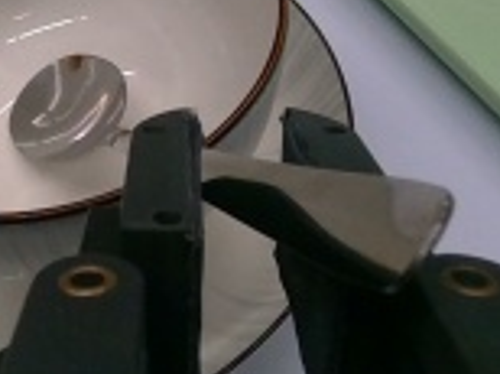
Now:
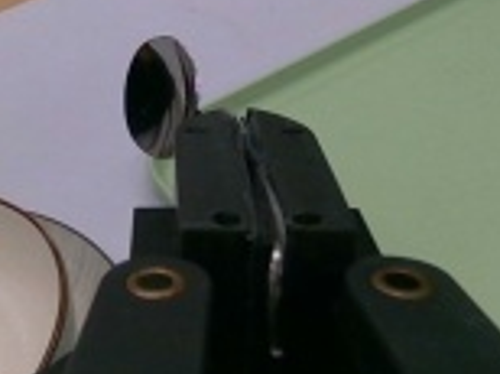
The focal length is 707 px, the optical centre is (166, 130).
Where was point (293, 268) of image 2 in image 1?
on the gripper
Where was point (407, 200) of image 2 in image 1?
out of view
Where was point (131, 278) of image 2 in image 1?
on the gripper
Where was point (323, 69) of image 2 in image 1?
out of view
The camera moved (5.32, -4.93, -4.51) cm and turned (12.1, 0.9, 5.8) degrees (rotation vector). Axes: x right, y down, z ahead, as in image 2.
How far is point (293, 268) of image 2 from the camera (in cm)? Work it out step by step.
In image 1: it moves with the camera, so can't triangulate
Depth by eye ≈ 8.0 cm
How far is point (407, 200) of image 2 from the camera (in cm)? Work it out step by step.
In image 1: out of view, so can't triangulate
Depth by eye ≈ 30.9 cm
